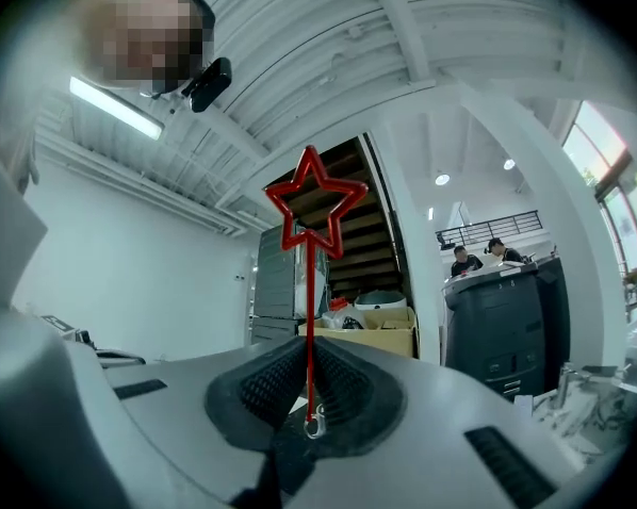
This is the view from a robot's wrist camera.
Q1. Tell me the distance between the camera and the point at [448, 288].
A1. 0.81 metres

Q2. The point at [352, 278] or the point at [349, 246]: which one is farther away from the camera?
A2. The point at [352, 278]

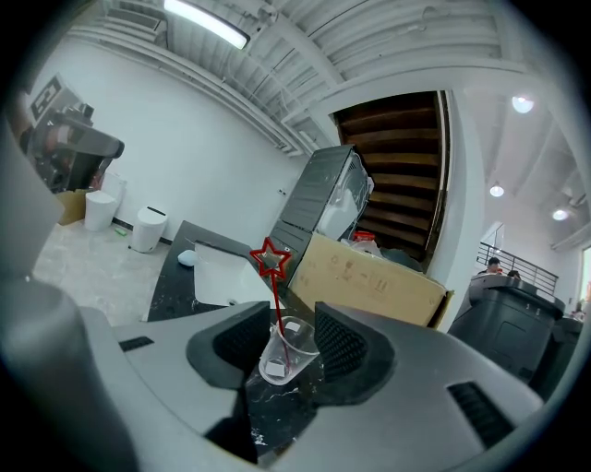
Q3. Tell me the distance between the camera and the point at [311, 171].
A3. 1.27 metres

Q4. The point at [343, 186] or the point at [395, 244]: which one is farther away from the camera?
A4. The point at [395, 244]

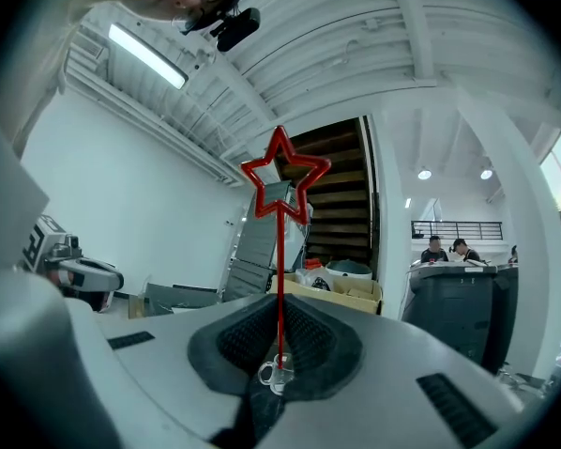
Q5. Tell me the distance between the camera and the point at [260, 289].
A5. 1.10 metres

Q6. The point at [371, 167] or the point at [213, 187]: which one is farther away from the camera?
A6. The point at [213, 187]

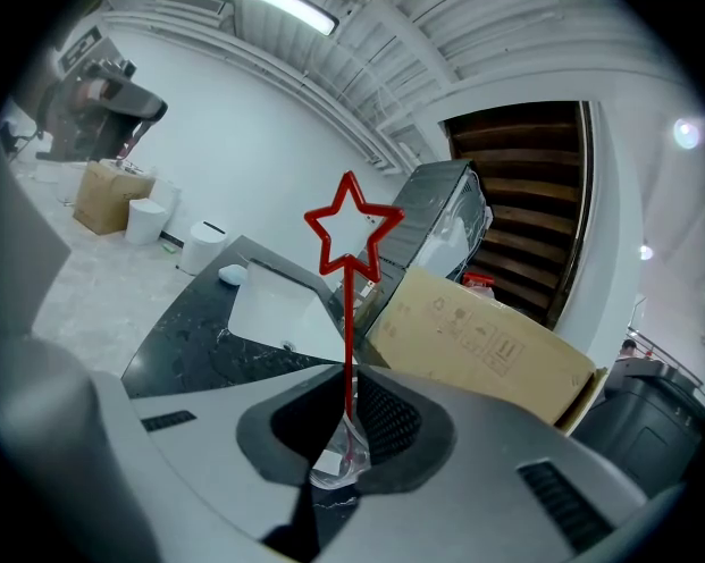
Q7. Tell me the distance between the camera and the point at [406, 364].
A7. 0.41 metres

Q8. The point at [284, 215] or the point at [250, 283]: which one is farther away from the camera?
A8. The point at [284, 215]

